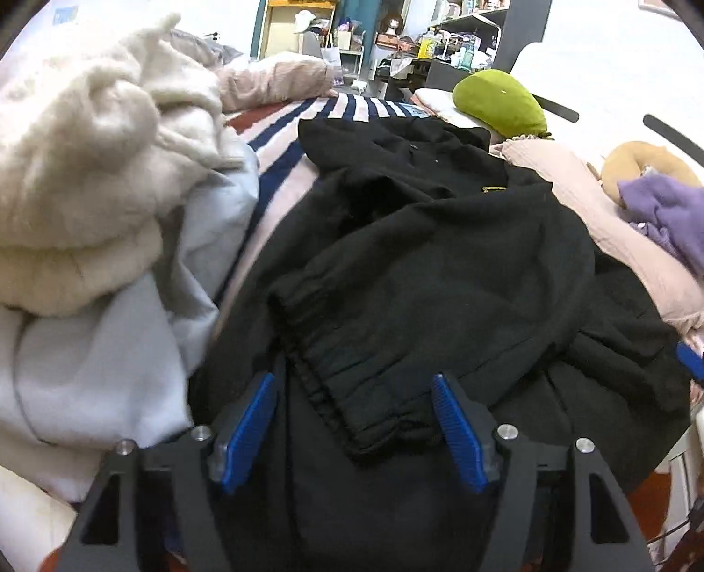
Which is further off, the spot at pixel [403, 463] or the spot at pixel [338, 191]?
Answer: The spot at pixel [338, 191]
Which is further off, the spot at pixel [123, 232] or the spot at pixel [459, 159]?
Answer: The spot at pixel [459, 159]
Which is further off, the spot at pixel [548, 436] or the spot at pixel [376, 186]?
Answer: The spot at pixel [376, 186]
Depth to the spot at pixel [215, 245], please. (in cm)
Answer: Approximately 16.6 centimeters
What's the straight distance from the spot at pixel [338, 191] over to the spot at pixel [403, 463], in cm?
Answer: Approximately 19.2 centimeters
